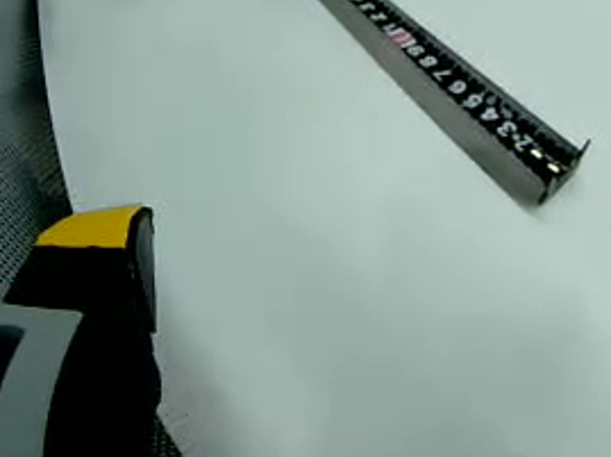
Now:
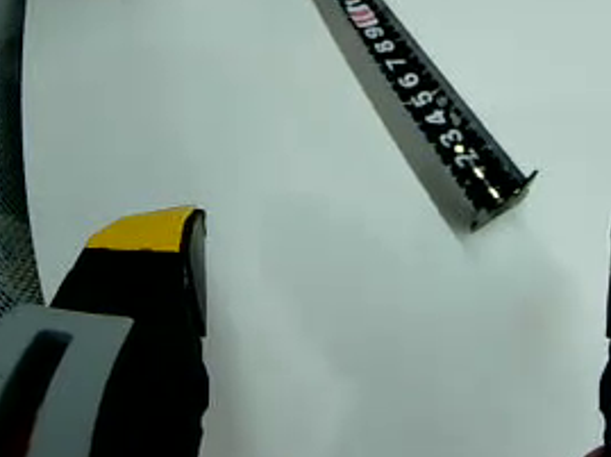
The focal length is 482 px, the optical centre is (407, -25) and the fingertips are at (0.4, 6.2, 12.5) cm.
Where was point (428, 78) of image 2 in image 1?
[474, 83]
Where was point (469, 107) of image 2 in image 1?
[516, 101]
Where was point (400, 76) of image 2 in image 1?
[449, 84]
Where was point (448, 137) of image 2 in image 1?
[504, 129]
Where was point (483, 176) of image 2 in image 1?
[541, 155]
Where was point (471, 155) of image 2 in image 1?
[526, 140]
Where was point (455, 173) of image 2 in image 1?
[518, 156]
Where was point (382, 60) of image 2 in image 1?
[430, 73]
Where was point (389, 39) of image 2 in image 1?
[431, 55]
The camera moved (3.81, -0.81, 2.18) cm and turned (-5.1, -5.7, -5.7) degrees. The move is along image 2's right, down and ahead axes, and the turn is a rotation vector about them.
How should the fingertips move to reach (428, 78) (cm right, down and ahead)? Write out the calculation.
Match in image 1: (474, 83)
Lens distortion: small
Without the rotation = (474, 83) rotated by (5.1, 5.7, 5.7) degrees = (513, 49)
Disparity in x = 513 − 428 = 85 px
Pixels from centre = 513 − 407 = 106 px
Depth = (focal length × move right − pixels from centre × move ahead) ÷ disparity = (482 × 3.81 − 106 × 2.18) ÷ 85 = (1836.42 − 231.08) ÷ 85 = 1605.34 ÷ 85 = 18.9 cm
Right of the camera = (x − centre x) × depth ÷ focal length = (428 − 407) × 18.9 ÷ 482 = 0.8 cm
Down from the camera = (y − centre y) × depth ÷ focal length = (78 − (-25)) × 18.9 ÷ 482 = 4.0 cm
Offset = (right, down, depth) − fingertips = (0.8, 4.0, 18.9) − (0.4, 6.2, 12.5) = (0.4, -2.2, 6.4) cm
Between the fingers? no
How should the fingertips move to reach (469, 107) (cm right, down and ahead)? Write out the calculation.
Match in image 1: (516, 101)
Lens distortion: small
Without the rotation = (516, 101) rotated by (5.1, 5.7, 5.7) degrees = (554, 71)
Disparity in x = 554 − 469 = 85 px
Pixels from centre = 554 − 407 = 147 px
Depth = (focal length × move right − pixels from centre × move ahead) ÷ disparity = (482 × 3.81 − 147 × 2.18) ÷ 85 = (1836.42 − 320.46) ÷ 85 = 1515.96 ÷ 85 = 17.8 cm
Right of the camera ≈ 2.4 cm
Down from the camera ≈ 5.1 cm
Offset = (right, down, depth) − fingertips = (2.4, 5.1, 17.8) − (0.4, 6.2, 12.5) = (2.0, -1.1, 5.3) cm
Between the fingers? no
